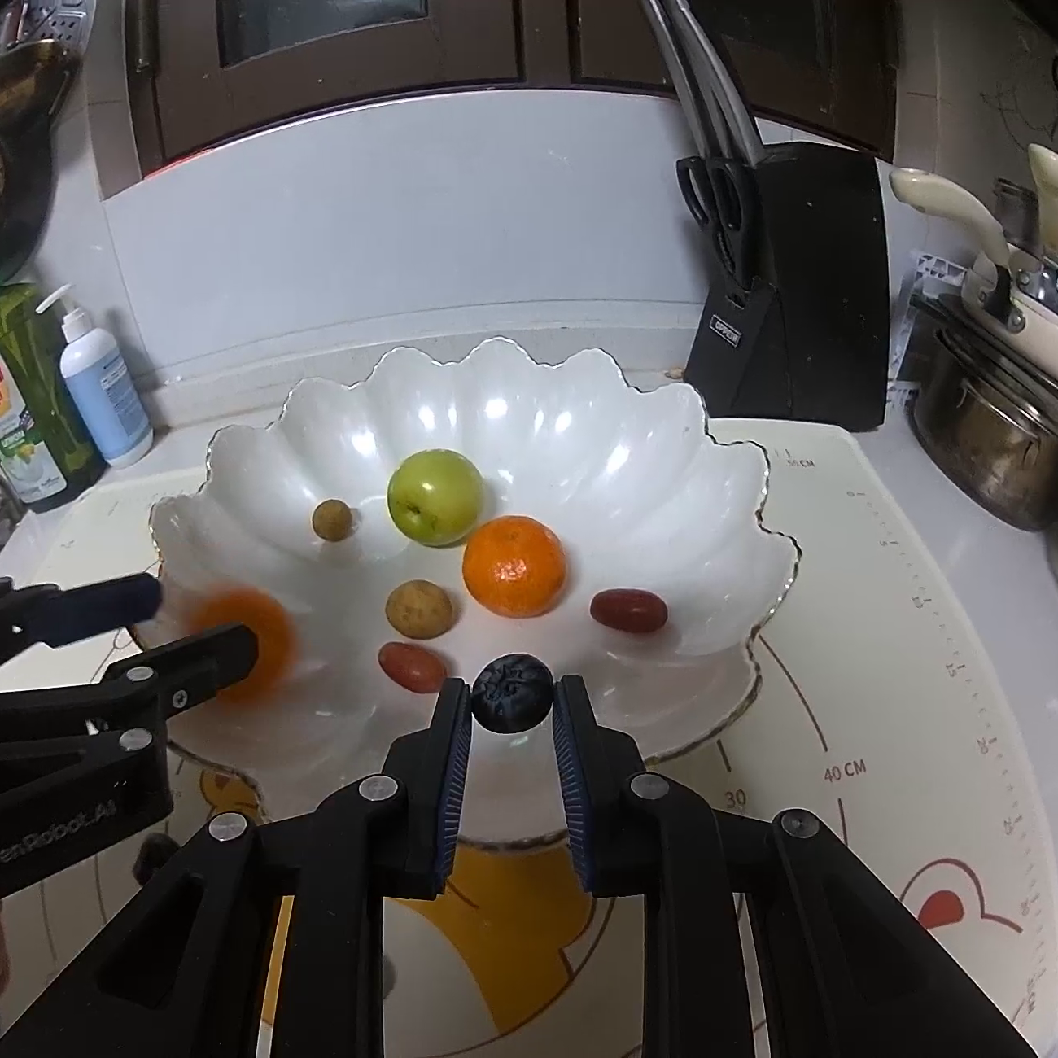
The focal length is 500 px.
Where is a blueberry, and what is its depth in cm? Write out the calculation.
Location: (513, 688)
Edges: (512, 654), (512, 733)
Size in the image = 733 − 654 = 79 px
Physical size ≈ 2.0 cm
Distance from the camera = focal length × physical size / size in the image = 500 × 2.0 / 79 = 12.7 cm
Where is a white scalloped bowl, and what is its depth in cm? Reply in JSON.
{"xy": [649, 504], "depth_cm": 25.2}
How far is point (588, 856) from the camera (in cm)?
6.5
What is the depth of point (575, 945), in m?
0.136
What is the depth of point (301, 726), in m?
0.177
